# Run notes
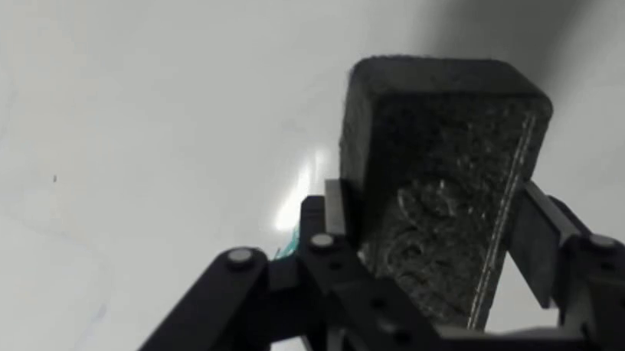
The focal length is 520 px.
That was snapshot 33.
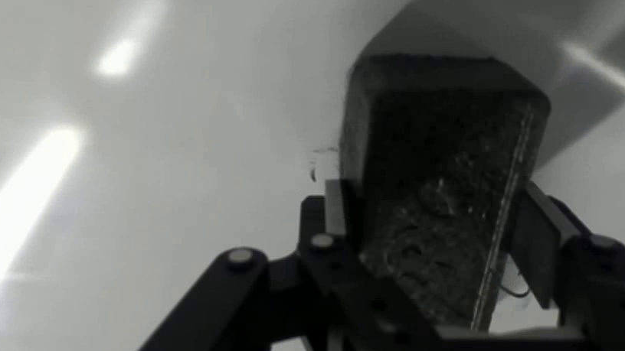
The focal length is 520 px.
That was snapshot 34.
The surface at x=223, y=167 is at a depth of 19 cm.
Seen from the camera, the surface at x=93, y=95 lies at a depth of 17 cm.
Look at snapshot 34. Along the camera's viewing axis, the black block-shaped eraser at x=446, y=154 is 14 cm out.
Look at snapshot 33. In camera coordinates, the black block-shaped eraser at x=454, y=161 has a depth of 14 cm.
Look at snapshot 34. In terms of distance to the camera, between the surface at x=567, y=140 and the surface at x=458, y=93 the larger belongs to the surface at x=567, y=140.
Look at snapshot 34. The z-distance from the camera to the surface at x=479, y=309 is 16 cm.
